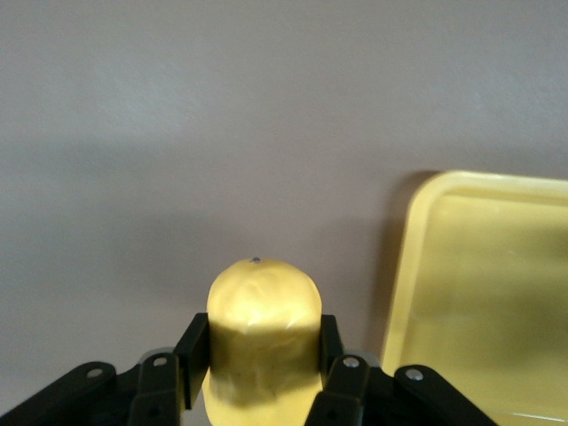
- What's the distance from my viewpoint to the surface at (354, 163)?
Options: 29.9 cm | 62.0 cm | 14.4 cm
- 29.9 cm
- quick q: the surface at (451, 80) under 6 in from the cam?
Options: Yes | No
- No
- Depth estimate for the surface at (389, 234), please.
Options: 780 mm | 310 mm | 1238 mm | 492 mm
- 310 mm
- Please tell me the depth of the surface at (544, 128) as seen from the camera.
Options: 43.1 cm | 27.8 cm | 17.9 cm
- 27.8 cm
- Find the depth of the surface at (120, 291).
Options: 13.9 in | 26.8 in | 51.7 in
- 13.9 in
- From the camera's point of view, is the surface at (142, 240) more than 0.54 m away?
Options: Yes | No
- No
